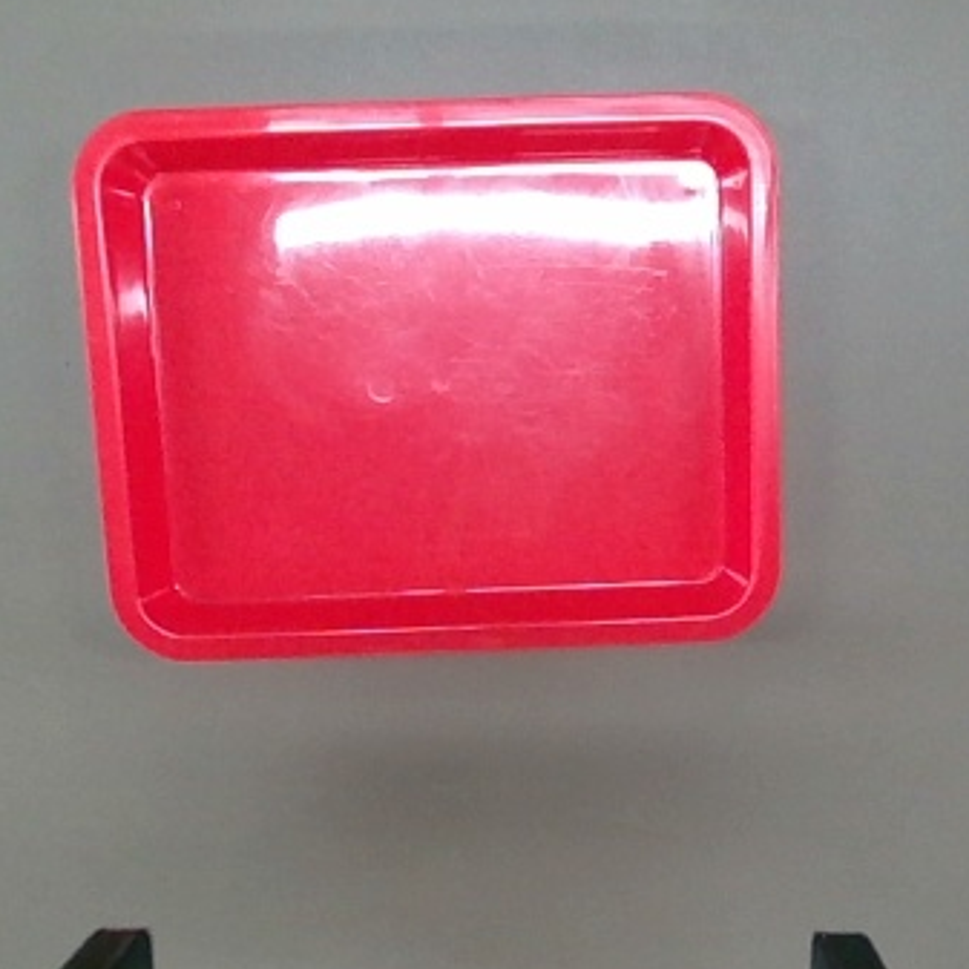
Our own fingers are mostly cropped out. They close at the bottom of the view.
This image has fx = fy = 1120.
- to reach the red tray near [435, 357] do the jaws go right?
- No
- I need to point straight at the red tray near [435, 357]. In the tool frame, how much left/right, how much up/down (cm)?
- 5.0 centimeters left, 11.6 centimeters up
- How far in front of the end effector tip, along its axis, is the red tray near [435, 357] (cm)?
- 40.6 centimeters
